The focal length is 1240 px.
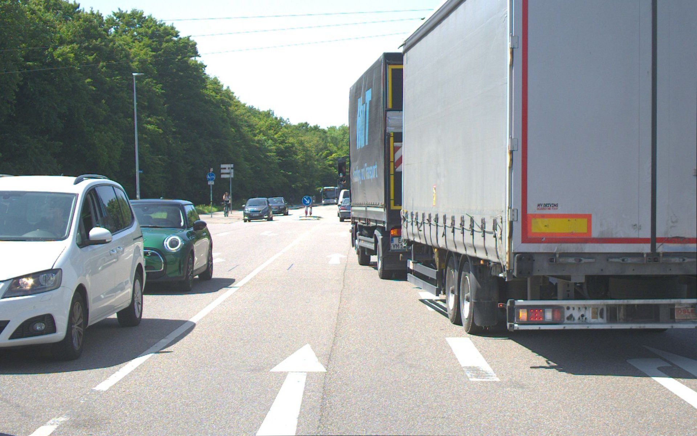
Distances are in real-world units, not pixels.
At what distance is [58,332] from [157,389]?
1407 mm

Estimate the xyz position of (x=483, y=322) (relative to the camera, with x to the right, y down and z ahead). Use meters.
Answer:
(1.46, 1.15, 13.24)

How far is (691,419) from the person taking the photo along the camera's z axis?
8.63 m

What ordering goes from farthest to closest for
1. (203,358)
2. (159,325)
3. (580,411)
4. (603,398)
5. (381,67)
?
1. (381,67)
2. (159,325)
3. (203,358)
4. (603,398)
5. (580,411)

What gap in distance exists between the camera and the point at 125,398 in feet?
30.7

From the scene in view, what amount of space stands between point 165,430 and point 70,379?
96.2 inches

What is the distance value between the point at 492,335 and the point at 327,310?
3.70 meters

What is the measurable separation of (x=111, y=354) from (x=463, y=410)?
4268mm

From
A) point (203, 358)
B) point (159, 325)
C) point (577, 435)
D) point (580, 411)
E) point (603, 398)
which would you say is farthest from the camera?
point (159, 325)

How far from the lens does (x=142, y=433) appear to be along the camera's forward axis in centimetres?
801

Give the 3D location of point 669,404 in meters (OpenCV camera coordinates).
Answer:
(2.39, 1.40, 9.20)

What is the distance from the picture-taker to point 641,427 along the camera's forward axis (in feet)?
27.2

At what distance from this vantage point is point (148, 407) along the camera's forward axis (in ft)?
29.2

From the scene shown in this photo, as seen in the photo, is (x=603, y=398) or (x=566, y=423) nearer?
(x=566, y=423)

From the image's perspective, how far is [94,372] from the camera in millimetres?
10806

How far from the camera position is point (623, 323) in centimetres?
1064

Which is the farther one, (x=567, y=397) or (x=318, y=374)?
(x=318, y=374)

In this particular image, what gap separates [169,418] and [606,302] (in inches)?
208

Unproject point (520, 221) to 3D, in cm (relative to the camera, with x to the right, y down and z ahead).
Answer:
(146, 7, 1045)

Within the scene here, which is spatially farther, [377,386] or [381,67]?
[381,67]

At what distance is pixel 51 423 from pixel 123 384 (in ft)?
5.21

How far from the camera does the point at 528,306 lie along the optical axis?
12.8 metres

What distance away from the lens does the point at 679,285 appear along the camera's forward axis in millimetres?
11880
